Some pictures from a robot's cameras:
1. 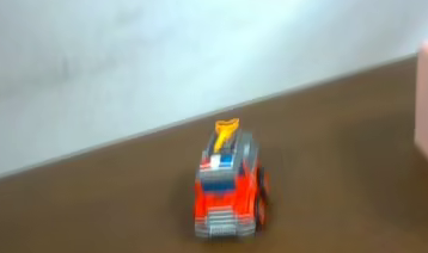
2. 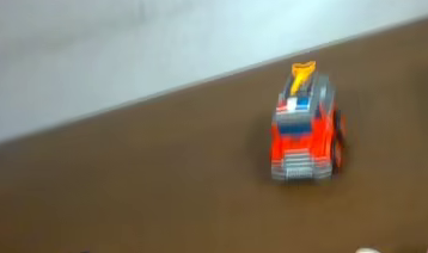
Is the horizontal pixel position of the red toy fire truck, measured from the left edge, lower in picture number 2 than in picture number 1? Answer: No.
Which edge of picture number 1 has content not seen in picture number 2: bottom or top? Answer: Top.
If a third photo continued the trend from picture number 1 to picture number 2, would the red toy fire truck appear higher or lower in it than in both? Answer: Higher.
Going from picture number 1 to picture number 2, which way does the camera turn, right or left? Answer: Left.
